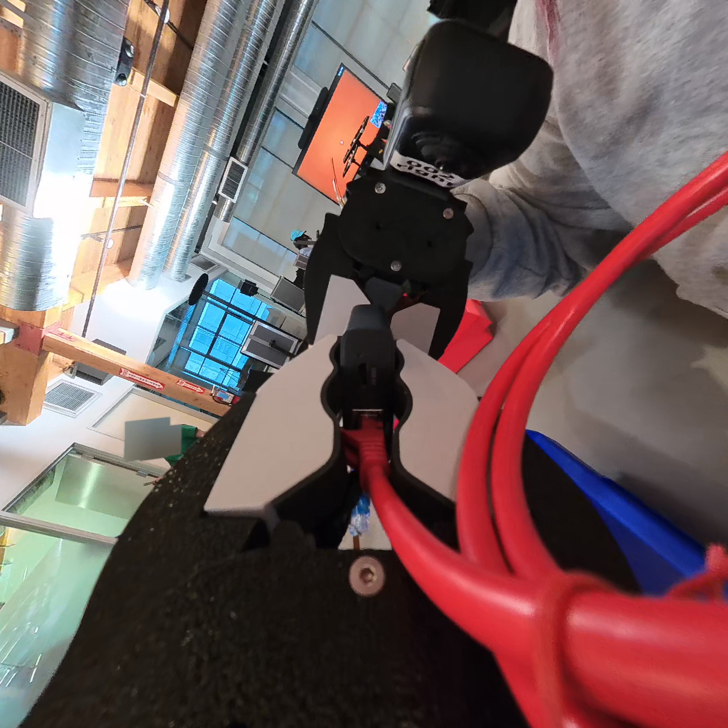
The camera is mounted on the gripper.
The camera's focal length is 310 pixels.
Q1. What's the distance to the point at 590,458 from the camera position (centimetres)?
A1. Roughly 28.3 cm.

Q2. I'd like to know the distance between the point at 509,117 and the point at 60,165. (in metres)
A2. Roughly 2.926 m.

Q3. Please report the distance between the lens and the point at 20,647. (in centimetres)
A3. Roughly 240.9 cm.

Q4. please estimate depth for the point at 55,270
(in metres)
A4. Roughly 2.381 m.

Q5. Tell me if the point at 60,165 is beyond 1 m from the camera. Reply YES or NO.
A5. YES.

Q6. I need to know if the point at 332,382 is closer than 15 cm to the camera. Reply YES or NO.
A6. YES.

